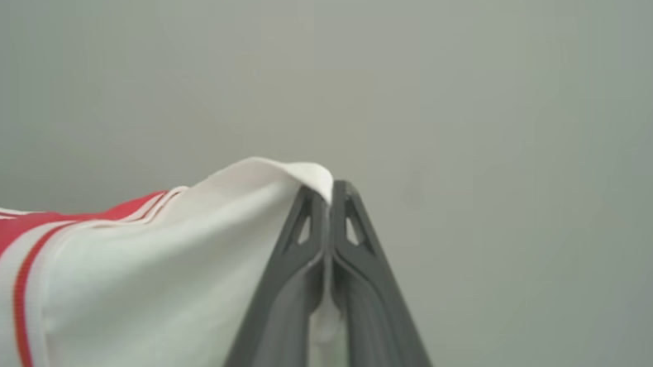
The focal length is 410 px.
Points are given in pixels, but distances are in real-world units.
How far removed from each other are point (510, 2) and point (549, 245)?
0.804 ft

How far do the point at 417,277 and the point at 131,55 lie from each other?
0.415 metres

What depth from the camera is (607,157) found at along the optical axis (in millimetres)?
377

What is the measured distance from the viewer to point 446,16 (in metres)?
0.360

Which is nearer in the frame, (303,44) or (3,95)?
(303,44)

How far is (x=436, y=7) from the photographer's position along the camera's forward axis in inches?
14.15

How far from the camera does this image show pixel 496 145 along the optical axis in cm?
39.7

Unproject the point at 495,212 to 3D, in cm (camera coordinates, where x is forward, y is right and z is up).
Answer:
(42.6, 17.3, -2.9)

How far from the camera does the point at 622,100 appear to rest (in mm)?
356

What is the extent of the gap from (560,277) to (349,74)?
0.306m

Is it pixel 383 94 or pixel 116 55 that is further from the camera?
pixel 116 55

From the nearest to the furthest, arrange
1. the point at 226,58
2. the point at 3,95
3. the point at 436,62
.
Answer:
1. the point at 436,62
2. the point at 226,58
3. the point at 3,95

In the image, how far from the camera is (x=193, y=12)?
1.351ft

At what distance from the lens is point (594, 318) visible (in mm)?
448

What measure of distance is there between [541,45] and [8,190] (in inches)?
27.33

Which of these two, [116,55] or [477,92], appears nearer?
[477,92]

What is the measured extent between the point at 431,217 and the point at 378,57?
179 millimetres

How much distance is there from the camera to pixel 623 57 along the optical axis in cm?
34.3

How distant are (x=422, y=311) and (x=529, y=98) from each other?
10.54 inches

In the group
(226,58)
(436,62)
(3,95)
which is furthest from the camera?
(3,95)

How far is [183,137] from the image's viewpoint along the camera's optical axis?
472 millimetres

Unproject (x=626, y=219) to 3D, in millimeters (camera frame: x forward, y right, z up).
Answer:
(395, 287, -34)

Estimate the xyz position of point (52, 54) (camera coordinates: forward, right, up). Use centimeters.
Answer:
(46.9, -33.4, 15.6)
